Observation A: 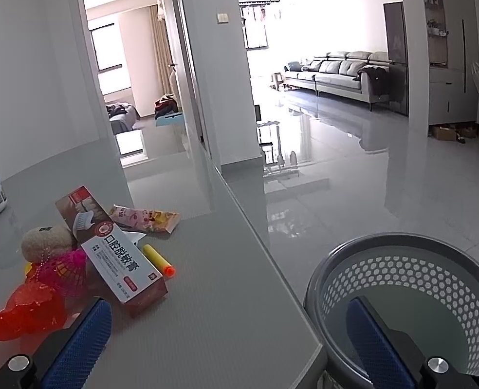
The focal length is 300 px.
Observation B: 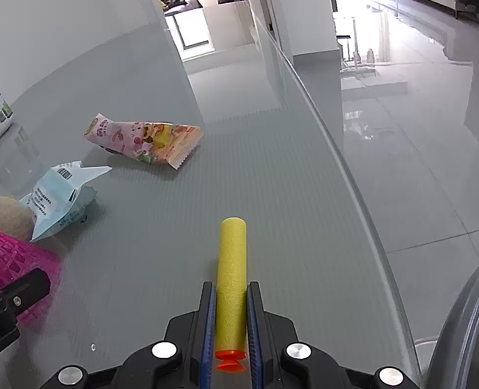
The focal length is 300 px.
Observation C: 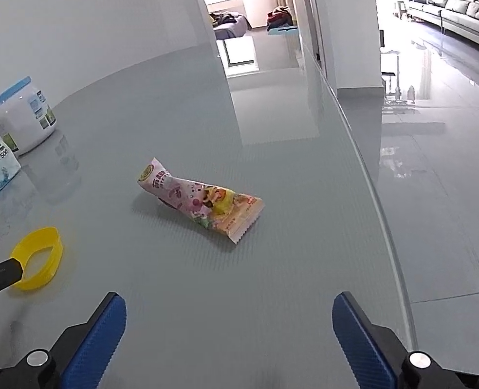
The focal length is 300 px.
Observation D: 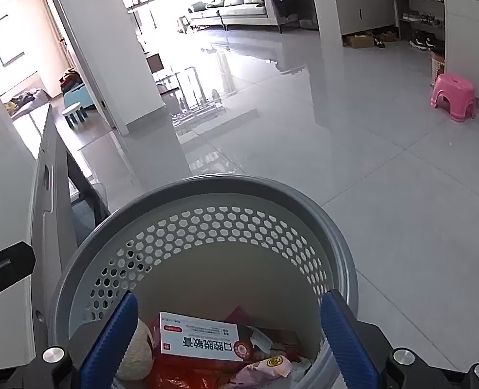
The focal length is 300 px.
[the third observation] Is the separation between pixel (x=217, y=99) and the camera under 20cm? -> Nope
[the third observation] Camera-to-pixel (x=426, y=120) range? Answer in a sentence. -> The distance from the camera to pixel (x=426, y=120) is 168.5cm.
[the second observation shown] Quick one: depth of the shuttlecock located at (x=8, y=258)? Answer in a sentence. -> Looking through the camera, the shuttlecock located at (x=8, y=258) is about 14.3cm away.
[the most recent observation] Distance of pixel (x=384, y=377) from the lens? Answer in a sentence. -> From where the picture was taken, pixel (x=384, y=377) is about 6.2cm away.
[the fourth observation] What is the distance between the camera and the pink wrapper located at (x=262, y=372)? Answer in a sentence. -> Looking through the camera, the pink wrapper located at (x=262, y=372) is about 30.1cm away.
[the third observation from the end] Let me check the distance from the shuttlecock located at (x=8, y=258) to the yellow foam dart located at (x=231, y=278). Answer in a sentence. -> The vector from the shuttlecock located at (x=8, y=258) to the yellow foam dart located at (x=231, y=278) has a length of 14.3cm.
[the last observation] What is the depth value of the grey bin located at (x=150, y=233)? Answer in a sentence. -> Along the camera's viewing axis, the grey bin located at (x=150, y=233) is 32.7cm out.
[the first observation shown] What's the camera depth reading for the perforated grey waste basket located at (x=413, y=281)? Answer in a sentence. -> The distance between the lens and the perforated grey waste basket located at (x=413, y=281) is 39.1cm.
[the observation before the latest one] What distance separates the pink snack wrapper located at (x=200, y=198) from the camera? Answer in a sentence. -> Relative to the camera, the pink snack wrapper located at (x=200, y=198) sits at a depth of 23.8cm.
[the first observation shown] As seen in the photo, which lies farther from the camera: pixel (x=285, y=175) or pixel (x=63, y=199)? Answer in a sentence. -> For pixel (x=285, y=175) versus pixel (x=63, y=199), the deeper object is pixel (x=285, y=175).
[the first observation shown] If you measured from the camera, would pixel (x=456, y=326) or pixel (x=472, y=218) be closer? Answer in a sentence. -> Measured from the camera, the closer of pixel (x=456, y=326) and pixel (x=472, y=218) is pixel (x=456, y=326).
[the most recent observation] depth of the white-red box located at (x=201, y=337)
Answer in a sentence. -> Along the camera's viewing axis, the white-red box located at (x=201, y=337) is 30.4cm out.
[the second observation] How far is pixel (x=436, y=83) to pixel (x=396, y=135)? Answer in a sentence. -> Measured point to point, pixel (x=436, y=83) and pixel (x=396, y=135) are 78.6cm apart.
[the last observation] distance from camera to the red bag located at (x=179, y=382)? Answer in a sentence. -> Relative to the camera, the red bag located at (x=179, y=382) sits at a depth of 27.1cm.
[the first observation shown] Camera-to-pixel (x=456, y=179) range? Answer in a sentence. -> Pixel (x=456, y=179) lies at roughly 200.5cm from the camera.
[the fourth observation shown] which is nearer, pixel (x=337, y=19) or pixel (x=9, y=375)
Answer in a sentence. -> Checking pixel (x=337, y=19) against pixel (x=9, y=375), the one with less depth is pixel (x=9, y=375).
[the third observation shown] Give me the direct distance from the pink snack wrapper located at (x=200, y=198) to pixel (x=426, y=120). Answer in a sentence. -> The vector from the pink snack wrapper located at (x=200, y=198) to pixel (x=426, y=120) has a length of 200.6cm.
